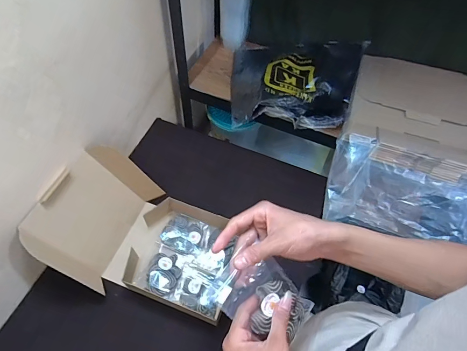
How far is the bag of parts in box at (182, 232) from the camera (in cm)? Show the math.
Opposite edges: (159, 235), (203, 235)
Physical size ≈ 10.6 cm
Size in pixels = 203 - 159 = 44 px
Focal length ≈ 310 px
Depth = focal length · physical size / size in pixels = 310 · 10.6 / 44 = 74.7 cm
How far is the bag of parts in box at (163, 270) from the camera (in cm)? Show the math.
Opposite edges: (176, 251), (154, 293)
Physical size ≈ 10.8 cm
Size in pixels = √((176 - 154)² + (293 - 251)²) = 47 px
Depth = focal length · physical size / size in pixels = 310 · 10.8 / 47 = 71.2 cm
